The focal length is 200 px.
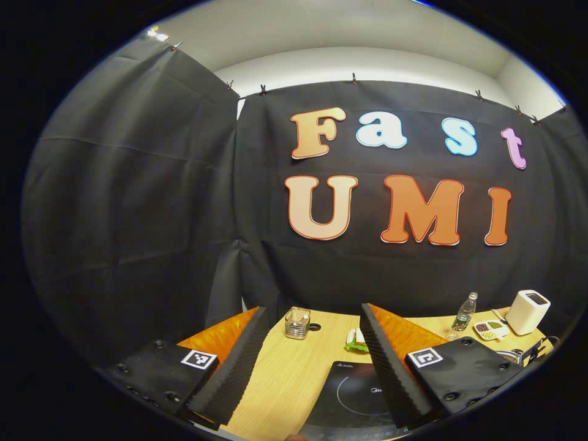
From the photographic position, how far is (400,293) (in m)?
0.680

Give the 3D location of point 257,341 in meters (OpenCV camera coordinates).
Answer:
(-0.027, 0.093, 0.109)

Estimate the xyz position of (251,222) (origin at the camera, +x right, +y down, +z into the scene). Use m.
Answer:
(-0.212, 0.009, 0.959)

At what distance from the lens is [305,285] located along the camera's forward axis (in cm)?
88.4

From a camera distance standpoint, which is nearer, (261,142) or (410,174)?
(410,174)

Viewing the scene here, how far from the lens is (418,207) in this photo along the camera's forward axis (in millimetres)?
648

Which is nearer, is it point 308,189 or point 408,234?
point 408,234

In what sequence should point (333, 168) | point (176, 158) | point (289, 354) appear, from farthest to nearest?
point (333, 168) → point (176, 158) → point (289, 354)

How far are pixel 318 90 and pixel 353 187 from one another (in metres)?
0.641

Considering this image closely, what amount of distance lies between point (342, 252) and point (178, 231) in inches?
25.93

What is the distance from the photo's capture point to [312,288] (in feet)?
2.849

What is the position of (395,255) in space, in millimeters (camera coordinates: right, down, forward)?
(401, 160, 694)

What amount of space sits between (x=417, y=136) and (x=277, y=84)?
0.886m

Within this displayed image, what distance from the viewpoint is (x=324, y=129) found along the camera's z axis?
0.812 metres

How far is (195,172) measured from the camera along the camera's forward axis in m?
0.714

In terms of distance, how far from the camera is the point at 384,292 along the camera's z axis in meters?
0.711

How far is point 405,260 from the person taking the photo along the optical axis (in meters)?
0.674

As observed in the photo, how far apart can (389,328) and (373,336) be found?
0.012 m

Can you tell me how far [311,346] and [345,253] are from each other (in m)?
0.445

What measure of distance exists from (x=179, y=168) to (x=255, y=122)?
54.8 centimetres

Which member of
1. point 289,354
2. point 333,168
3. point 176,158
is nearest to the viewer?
point 289,354

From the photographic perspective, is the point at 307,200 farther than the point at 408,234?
Yes

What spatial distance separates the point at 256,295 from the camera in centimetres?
92.4
